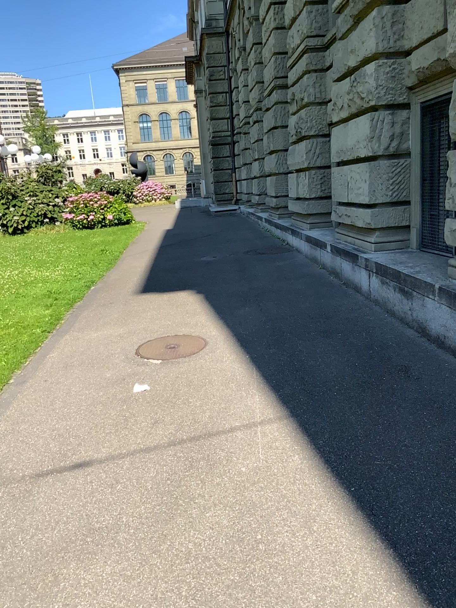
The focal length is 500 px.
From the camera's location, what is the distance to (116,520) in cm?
235

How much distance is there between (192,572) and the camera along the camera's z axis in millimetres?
1992

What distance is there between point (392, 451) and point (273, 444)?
25.5 inches

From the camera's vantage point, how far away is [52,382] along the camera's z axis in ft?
13.5

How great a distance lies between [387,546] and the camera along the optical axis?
2.01 meters

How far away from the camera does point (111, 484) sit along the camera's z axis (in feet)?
8.65

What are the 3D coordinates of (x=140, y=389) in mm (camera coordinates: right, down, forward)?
(-658, 699, 3824)

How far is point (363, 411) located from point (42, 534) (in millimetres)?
1911

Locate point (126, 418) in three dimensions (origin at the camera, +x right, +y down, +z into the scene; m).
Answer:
(-0.68, 0.81, 3.38)

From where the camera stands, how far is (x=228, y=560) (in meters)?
2.04

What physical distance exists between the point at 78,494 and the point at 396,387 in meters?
2.11

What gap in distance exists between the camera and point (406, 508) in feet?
7.25

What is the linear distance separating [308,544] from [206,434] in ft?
3.63

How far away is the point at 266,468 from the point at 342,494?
0.45 m

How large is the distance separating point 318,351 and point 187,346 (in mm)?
1222

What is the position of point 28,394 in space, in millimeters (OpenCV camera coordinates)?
(-1556, 760, 3957)

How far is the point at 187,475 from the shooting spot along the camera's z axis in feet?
8.73

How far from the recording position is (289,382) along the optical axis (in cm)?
368
